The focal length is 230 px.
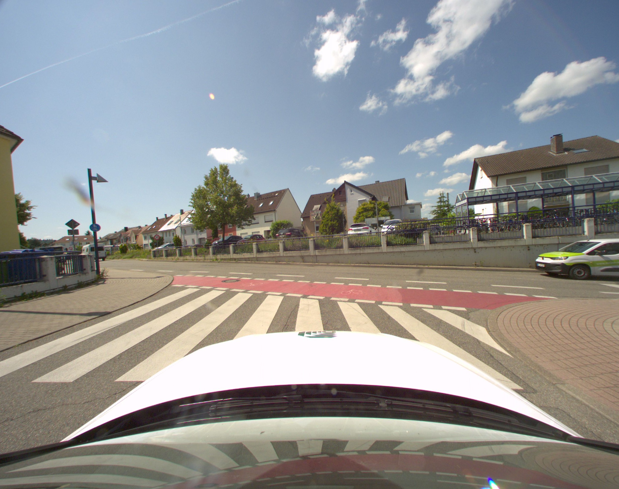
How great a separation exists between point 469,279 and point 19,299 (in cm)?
1588

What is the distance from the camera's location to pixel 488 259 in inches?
530

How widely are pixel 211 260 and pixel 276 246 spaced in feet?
22.4

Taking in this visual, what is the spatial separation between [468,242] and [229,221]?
20893 millimetres

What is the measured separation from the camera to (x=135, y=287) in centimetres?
840

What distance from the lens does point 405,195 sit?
1615 inches

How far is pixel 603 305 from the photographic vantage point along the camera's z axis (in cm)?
544

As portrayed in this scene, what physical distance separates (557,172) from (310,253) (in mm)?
30567

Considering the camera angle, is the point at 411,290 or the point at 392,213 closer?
the point at 411,290

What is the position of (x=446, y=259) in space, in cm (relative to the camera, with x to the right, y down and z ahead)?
(812, 98, 1415)

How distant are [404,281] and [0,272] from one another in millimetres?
13159

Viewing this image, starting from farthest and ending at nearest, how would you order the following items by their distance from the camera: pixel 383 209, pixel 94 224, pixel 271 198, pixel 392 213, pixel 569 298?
pixel 271 198 > pixel 392 213 > pixel 383 209 > pixel 94 224 > pixel 569 298

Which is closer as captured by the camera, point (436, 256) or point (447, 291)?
point (447, 291)

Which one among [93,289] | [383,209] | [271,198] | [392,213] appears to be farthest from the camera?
[271,198]

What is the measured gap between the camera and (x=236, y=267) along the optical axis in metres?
15.3

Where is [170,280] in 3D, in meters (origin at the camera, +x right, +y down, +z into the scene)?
(-6.12, 1.59, 9.85)

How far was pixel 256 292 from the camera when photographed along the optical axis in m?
7.16

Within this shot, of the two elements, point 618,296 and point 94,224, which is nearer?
point 618,296

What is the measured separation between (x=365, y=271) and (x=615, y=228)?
12.9 metres

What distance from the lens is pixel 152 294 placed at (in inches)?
283

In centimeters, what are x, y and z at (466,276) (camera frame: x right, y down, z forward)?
(714, 154, 1086)

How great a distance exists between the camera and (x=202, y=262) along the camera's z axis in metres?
21.2

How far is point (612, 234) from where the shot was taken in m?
11.7
